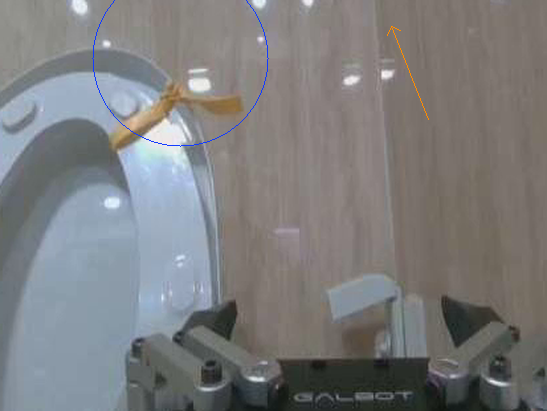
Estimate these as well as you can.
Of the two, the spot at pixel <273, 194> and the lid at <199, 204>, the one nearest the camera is the lid at <199, 204>.
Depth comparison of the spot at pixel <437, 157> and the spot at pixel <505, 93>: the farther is the spot at pixel <437, 157>.
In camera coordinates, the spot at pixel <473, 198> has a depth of 0.443 m.
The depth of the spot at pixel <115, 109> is 0.566 m.
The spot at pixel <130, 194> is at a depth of 0.573 m.
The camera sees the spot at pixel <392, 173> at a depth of 0.805 m.
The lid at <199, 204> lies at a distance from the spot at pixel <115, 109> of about 0.161 m.
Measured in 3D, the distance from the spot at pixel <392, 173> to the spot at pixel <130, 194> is 0.474 m.
